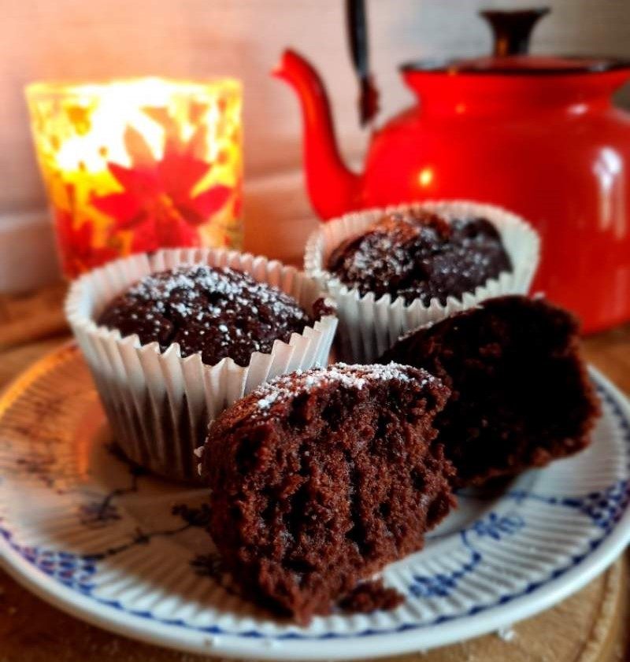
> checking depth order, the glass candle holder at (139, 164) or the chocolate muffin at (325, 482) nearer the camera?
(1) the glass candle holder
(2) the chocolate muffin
2
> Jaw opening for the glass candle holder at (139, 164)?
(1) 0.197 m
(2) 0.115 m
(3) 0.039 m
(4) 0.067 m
4
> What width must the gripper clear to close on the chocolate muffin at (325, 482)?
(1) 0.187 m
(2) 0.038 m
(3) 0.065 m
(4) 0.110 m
3
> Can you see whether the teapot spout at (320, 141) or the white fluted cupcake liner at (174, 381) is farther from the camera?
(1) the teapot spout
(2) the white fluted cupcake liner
1
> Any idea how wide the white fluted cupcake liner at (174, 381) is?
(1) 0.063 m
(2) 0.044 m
1
